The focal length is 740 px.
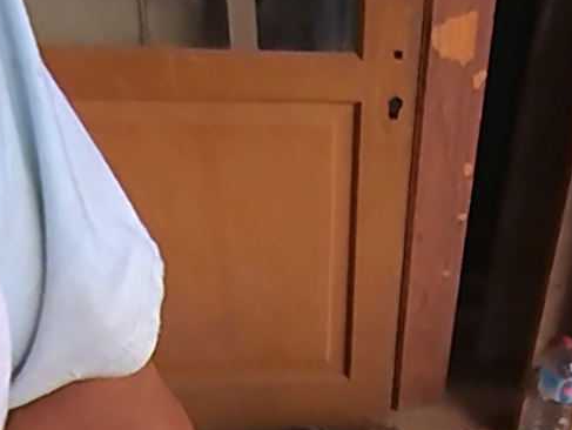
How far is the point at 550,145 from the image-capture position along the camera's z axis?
62.03 inches

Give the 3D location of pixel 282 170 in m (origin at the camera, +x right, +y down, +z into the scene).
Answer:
(-0.003, -0.078, 1.372)

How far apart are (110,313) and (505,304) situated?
1608 millimetres

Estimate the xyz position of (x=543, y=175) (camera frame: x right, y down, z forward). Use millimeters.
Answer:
(582, -91, 1626)

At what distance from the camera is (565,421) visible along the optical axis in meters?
1.482

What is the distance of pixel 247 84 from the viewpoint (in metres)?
1.325

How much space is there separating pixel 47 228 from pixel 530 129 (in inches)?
59.18

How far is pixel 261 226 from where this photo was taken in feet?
4.639

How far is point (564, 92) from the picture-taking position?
1.491 m

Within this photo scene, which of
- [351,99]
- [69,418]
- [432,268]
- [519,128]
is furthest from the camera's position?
[519,128]

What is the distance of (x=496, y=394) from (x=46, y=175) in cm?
165.2

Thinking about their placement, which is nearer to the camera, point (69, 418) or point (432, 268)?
point (69, 418)

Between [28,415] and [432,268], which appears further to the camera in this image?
[432,268]

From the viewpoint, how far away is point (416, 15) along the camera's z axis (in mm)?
1309

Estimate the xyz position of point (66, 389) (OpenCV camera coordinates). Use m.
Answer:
(-0.096, 0.078, 0.335)

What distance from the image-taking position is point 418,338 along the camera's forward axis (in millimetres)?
1553

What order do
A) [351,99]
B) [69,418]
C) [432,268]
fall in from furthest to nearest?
[432,268] > [351,99] > [69,418]

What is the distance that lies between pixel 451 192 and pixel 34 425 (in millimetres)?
1208

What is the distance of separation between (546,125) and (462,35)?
1.249ft

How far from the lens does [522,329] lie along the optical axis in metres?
1.748

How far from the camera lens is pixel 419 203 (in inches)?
56.18

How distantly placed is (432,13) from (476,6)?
0.262ft
